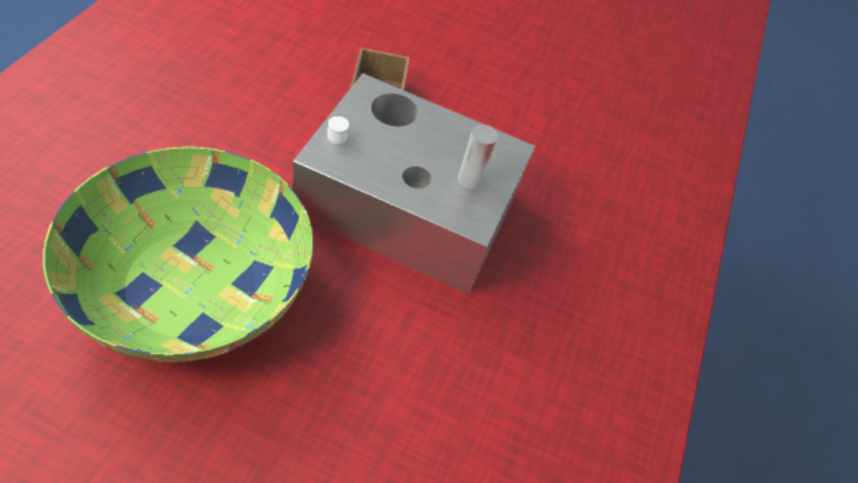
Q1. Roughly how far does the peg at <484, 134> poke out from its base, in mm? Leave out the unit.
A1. 51

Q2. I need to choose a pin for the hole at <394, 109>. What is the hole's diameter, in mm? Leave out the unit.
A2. 40

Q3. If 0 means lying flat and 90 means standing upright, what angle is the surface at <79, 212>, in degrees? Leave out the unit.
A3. 68

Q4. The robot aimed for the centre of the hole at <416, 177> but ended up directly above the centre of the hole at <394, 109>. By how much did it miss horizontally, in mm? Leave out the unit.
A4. 76

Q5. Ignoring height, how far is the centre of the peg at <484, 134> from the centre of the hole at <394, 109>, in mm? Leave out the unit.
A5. 93

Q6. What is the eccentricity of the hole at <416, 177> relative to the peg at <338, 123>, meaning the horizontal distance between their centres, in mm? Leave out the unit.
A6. 73

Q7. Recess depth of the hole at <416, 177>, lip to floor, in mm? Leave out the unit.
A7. 18

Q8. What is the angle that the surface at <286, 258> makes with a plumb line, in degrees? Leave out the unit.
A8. 45

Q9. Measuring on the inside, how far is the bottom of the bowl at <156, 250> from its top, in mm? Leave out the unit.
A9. 54

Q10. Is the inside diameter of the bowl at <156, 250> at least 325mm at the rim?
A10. No

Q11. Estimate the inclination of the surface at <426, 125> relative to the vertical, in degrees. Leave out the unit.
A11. 90

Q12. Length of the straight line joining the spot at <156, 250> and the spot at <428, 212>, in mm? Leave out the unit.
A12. 214

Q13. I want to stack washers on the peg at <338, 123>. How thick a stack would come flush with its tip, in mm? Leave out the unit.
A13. 14

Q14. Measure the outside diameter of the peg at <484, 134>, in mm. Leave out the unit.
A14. 20

